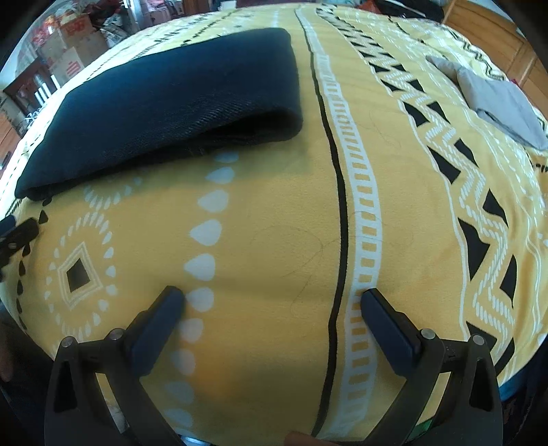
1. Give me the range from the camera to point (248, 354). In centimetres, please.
8.2 centimetres
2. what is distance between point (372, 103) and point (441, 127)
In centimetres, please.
9.0 centimetres
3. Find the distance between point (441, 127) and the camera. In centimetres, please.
15.7 centimetres
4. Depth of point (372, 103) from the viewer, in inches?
6.5 inches
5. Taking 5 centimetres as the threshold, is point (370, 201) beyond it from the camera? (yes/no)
yes
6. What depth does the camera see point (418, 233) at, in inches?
4.1 inches
